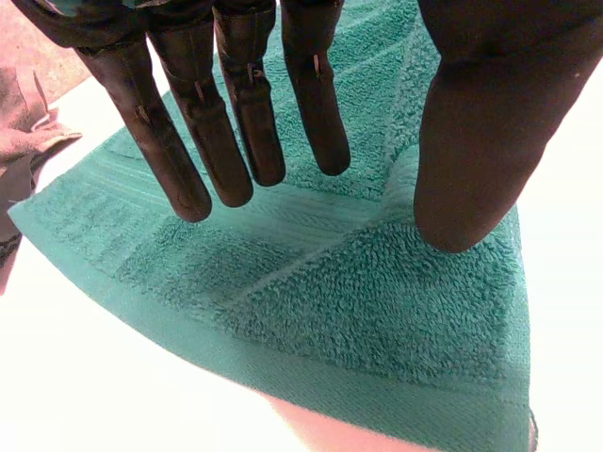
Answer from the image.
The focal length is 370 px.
- greater camera distance (the point at x=94, y=421, the point at x=75, y=84): the point at x=75, y=84
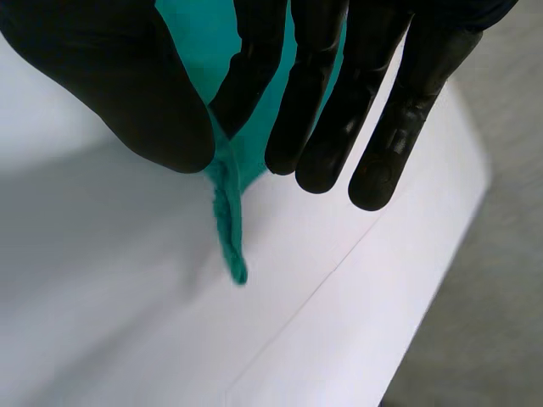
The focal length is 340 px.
- greater camera distance (the point at x=378, y=275, the point at x=542, y=187): the point at x=542, y=187
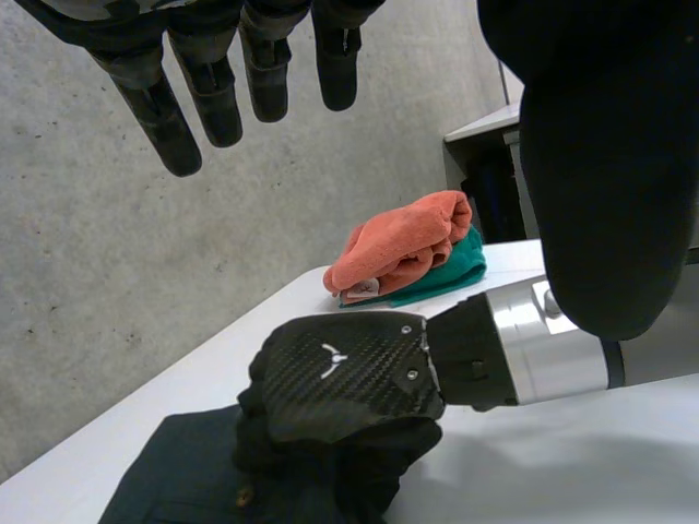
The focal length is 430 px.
- greater camera distance (the point at x=430, y=181, the point at x=283, y=261): the point at x=430, y=181
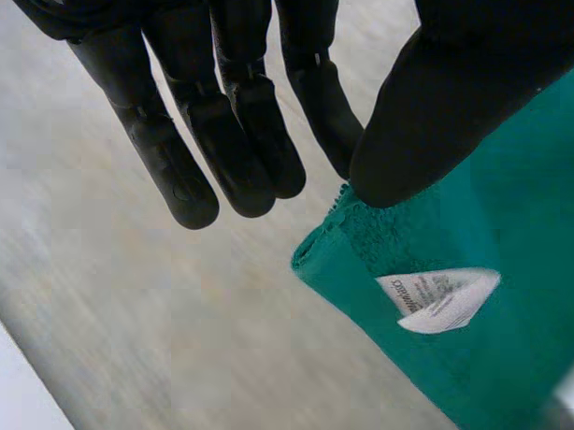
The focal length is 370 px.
- greater camera distance (the point at x=382, y=358, the point at x=334, y=54): the point at x=334, y=54
